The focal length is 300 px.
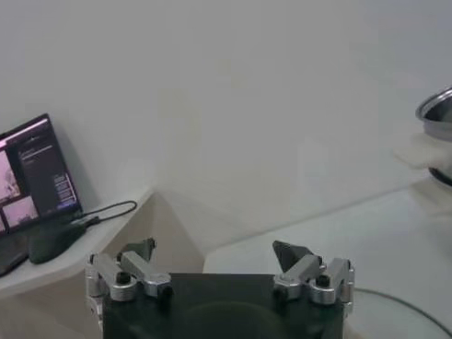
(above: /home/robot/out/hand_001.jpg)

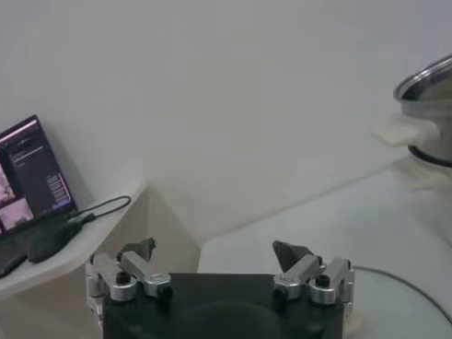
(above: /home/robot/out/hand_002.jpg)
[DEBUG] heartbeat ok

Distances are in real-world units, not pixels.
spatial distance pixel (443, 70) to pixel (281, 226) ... 0.395m.
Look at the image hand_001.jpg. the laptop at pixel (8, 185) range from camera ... 0.726m.
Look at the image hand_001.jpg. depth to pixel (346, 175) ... 0.683m.
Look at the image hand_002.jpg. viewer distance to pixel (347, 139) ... 0.685m.
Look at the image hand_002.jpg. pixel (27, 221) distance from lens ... 0.736m.
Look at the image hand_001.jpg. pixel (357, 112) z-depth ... 0.648m.
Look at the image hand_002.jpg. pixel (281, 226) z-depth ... 0.678m.
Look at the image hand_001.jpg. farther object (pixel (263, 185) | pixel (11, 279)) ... Pixel (263, 185).
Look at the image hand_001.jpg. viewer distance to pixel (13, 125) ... 0.728m.
